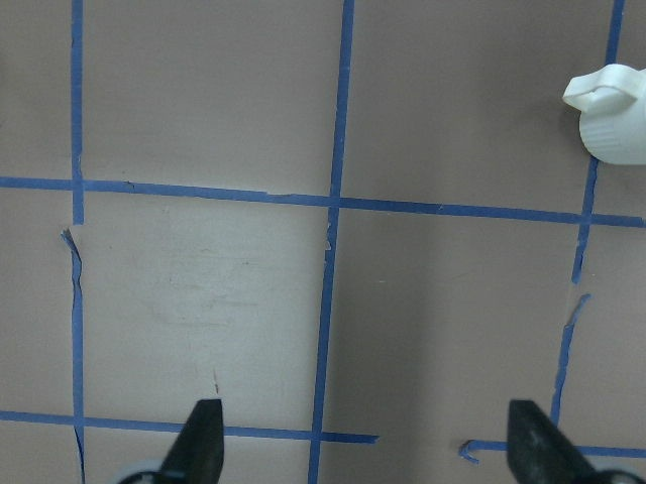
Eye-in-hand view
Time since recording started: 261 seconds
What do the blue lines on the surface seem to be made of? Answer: Adhesive tape
How far does the camera sit from the spot at (451, 314)? Answer: Approx. 46.0cm.
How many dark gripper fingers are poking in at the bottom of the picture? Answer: There are two dark gripper fingers.
Can you estimate how far the cup at (614, 116) is from the spot at (451, 314)? Answer: Approx. 22.2cm.
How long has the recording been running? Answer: The recording has been running for 261 seconds.
the depth at the spot at (214, 237)? Answer: Approx. 44.6cm.
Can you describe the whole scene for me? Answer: A flat grey-beige surface is marked with strips of blue tape that form a rough grid, with some strips broken or peeling. A white object that looks like a mug with a handle sits near the upper right edge. Two dark gripper fingers reach in from the bottom.
Which has the lower depth value, the spot at (615, 207) or the cup at (614, 116)? Answer: The cup at (614, 116).
